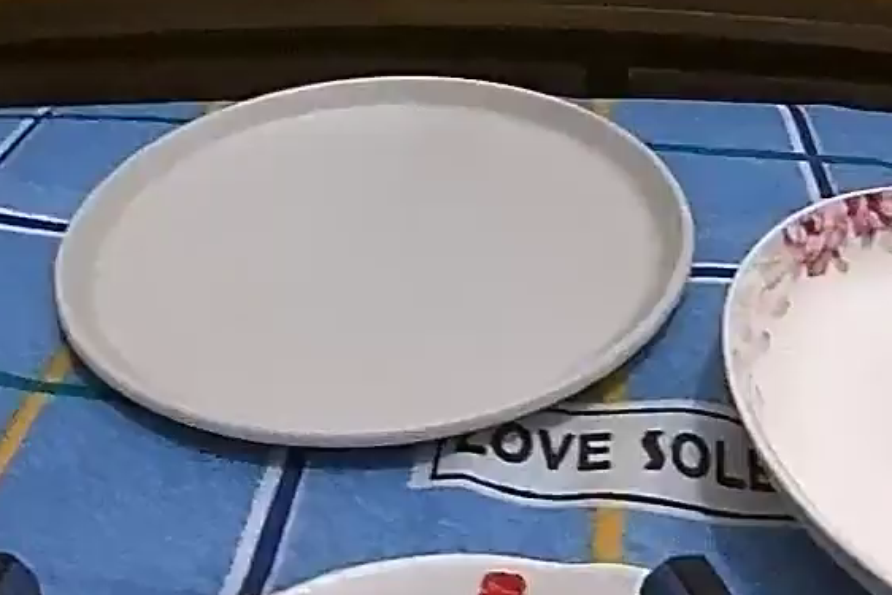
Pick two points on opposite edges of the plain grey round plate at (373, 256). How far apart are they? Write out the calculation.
Physical size ≈ 19.9 cm
Edges: (52, 272), (693, 252)
Size in the image = √((693 − 52)² + (272 − 252)²) = 641 px
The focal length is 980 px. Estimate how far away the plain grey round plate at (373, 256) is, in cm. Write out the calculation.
Depth = focal length × physical size / size in the image = 980 × 19.9 / 641 = 30.4 cm
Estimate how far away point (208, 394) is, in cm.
26.1
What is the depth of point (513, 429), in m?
0.24
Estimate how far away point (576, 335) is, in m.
0.27
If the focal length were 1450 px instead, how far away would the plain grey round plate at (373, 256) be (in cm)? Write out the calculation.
Depth = focal length × physical size / size in the image = 1450 × 19.9 / 641 = 45.0 cm
